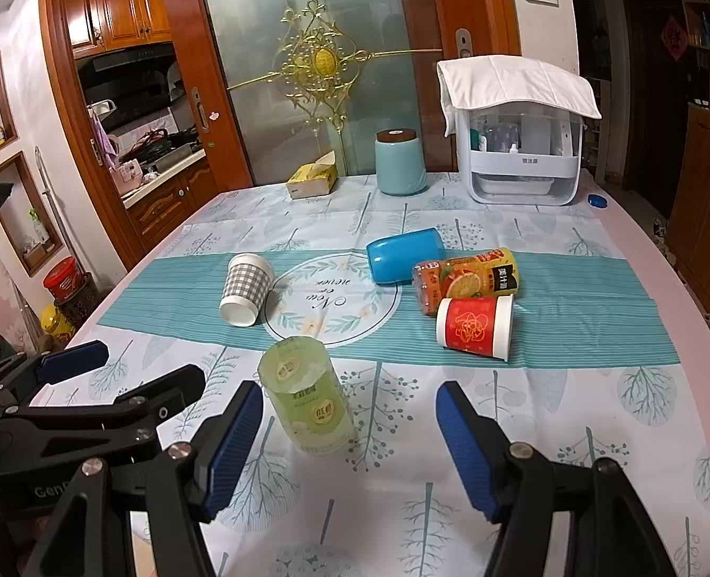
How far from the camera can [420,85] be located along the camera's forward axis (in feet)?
2.268

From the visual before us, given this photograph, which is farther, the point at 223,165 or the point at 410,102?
the point at 223,165

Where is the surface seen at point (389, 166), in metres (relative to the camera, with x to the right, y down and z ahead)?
(0.074, -0.258, 0.649)

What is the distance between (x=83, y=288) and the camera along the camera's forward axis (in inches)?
43.25

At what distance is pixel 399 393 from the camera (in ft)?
1.028

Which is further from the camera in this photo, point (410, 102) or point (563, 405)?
point (410, 102)

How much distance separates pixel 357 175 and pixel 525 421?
0.777 meters

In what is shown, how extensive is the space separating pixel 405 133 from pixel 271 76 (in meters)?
0.428

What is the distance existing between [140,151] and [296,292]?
1.688 m

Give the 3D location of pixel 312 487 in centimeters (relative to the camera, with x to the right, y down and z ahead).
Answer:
(-3.7, 17.6, 24.5)

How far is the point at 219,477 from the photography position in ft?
0.241

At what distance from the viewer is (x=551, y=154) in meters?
0.521

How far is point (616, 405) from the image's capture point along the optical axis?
238mm

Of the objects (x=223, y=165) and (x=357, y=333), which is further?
(x=223, y=165)

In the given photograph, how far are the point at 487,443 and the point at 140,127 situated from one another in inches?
99.85

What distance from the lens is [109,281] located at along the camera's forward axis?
4.635 ft

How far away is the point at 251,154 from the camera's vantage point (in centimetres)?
88.4

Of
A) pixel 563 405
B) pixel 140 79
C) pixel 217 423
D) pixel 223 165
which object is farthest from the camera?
pixel 140 79

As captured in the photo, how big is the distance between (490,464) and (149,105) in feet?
8.655

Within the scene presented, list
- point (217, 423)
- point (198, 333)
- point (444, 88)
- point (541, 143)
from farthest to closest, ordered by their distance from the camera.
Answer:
point (444, 88), point (541, 143), point (198, 333), point (217, 423)

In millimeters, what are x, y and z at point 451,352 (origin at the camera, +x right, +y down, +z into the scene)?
(108, 71, 343)

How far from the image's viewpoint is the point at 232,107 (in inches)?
31.04

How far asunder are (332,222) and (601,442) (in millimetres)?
571
